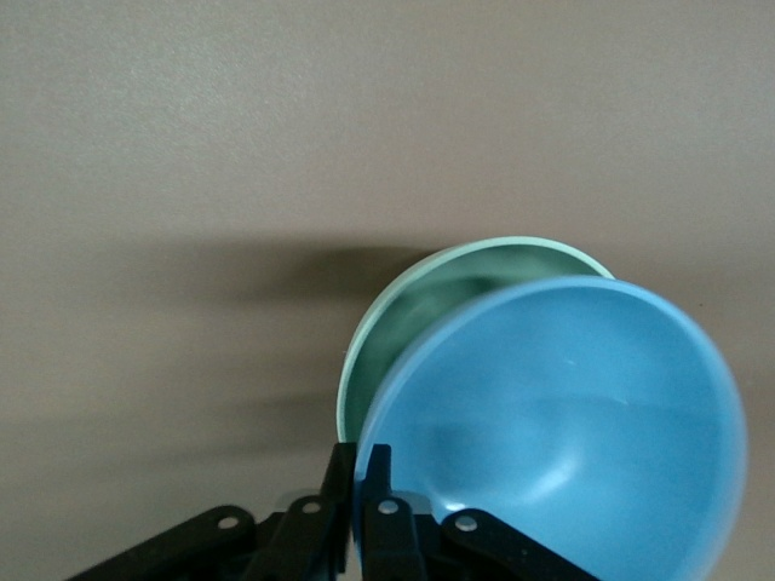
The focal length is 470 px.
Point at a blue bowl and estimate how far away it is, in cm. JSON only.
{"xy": [569, 408], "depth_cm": 19.4}
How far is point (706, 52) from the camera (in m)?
0.226
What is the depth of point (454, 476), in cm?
18.9
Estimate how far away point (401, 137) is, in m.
0.205
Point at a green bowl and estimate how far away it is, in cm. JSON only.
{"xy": [455, 275], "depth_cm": 19.8}
